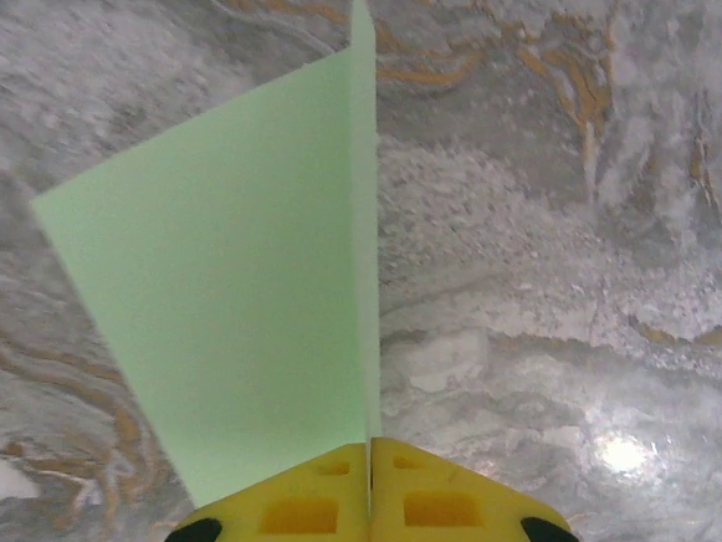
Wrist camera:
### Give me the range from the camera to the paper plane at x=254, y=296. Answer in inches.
5in

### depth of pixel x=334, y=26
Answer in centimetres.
13cm

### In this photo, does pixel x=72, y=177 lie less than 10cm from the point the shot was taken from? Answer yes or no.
no

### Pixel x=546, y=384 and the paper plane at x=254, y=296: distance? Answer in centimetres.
9cm

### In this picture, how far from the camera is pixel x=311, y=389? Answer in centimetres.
14cm

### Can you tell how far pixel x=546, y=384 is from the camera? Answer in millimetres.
140mm

